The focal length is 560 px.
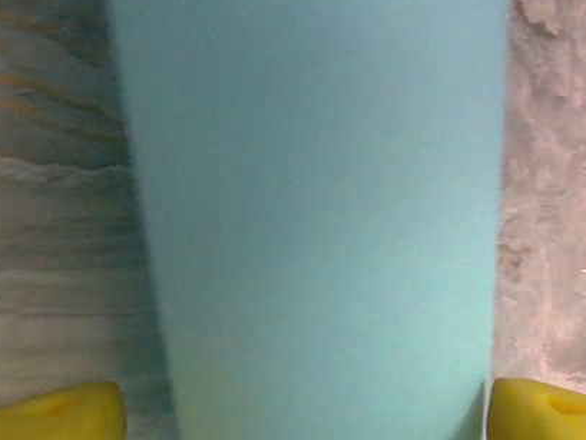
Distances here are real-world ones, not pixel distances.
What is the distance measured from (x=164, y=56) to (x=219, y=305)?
1.30 inches

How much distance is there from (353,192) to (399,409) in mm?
35

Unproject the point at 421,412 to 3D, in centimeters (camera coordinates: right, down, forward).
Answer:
(1.9, 2.9, 8.5)

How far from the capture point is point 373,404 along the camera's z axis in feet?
0.267

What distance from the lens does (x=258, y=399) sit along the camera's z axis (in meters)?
0.081

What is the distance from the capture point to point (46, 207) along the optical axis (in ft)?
0.269

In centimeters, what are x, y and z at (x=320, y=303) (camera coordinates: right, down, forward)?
(0.4, 1.1, 7.5)

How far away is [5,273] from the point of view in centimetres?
8.0

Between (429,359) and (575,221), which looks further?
(575,221)

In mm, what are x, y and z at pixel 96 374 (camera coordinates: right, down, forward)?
(-33, 26, 94)

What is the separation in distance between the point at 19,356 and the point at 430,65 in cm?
7.1

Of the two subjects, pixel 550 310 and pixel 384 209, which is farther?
pixel 550 310

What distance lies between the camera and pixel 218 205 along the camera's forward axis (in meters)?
0.071

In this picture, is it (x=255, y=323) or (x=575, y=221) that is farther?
(x=575, y=221)

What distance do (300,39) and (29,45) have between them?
39 mm

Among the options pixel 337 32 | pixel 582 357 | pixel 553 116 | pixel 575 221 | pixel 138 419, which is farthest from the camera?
pixel 582 357

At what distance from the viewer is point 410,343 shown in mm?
81

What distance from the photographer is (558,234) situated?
22.8cm

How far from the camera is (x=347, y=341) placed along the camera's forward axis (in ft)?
0.253

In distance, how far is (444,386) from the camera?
0.283 feet

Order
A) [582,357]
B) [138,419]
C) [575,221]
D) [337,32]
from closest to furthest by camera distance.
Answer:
[337,32] → [138,419] → [575,221] → [582,357]

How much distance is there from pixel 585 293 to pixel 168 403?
22.9 cm

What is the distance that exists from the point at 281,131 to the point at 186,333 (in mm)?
33
